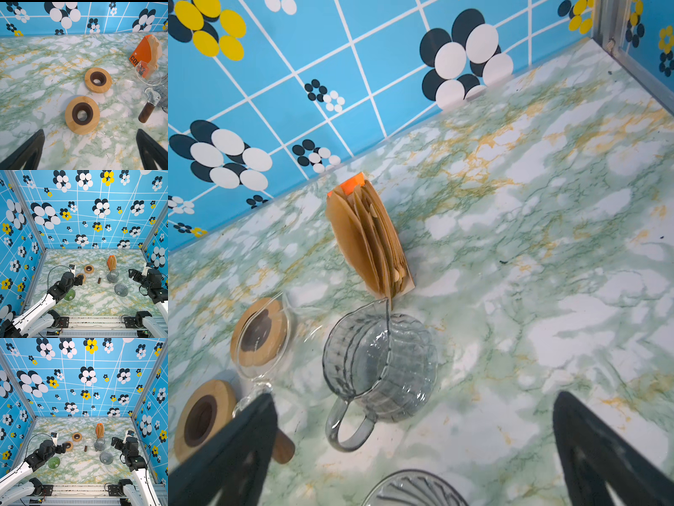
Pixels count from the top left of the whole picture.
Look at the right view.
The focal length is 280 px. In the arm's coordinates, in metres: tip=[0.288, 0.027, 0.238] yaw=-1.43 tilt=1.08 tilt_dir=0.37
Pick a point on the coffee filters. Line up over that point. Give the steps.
Coffee filters: at (366, 237)
Going straight down, the gripper lands at: (503, 426)
Error right in the image ≈ -0.122 m
Error up in the image ≈ 0.191 m
Image right, in the arm's axes = (cos(yaw), sin(yaw)) = (cos(-1.43), sin(-1.43)) = (0.140, -0.990)
Image up, in the arm's axes = (-sin(yaw), cos(yaw)) = (0.990, 0.140)
Move = error right * image right + error up * image up = -0.122 * (0.140, -0.990) + 0.191 * (0.990, 0.140) = (0.172, 0.148) m
New position = tip + move = (0.288, 0.027) + (0.172, 0.148) = (0.460, 0.175) m
Length of the move = sqrt(0.172^2 + 0.148^2) = 0.227 m
Lined up to begin with (within 0.02 m)? 0.227 >= 0.02, so no
